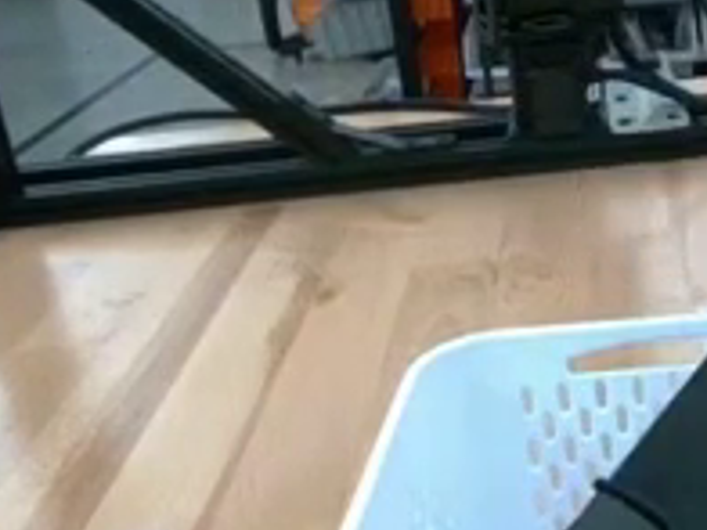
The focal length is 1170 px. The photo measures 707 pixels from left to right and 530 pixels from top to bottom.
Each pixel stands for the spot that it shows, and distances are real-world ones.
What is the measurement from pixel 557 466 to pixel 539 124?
1.333 feet

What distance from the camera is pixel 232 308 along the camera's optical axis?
2.055 feet

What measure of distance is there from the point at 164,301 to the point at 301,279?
6.9 centimetres

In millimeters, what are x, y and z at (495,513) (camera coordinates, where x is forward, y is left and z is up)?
(365, -45, -77)

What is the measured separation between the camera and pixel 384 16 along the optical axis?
2.903 meters

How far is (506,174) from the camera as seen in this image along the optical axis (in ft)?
2.415

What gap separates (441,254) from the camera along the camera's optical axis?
642 millimetres

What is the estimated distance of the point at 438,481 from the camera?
329mm

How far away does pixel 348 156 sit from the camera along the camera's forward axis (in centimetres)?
75.6

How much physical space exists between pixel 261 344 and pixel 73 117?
2.999 metres

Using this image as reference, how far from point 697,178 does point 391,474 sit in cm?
43.9

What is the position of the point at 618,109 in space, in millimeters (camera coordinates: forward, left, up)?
(734, -170, 99)

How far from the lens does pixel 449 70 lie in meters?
2.755

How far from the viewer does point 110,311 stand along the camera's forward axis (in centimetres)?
65.0

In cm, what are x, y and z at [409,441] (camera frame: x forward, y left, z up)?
(31.2, -1.6, -4.6)

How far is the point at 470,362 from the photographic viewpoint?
1.139 feet
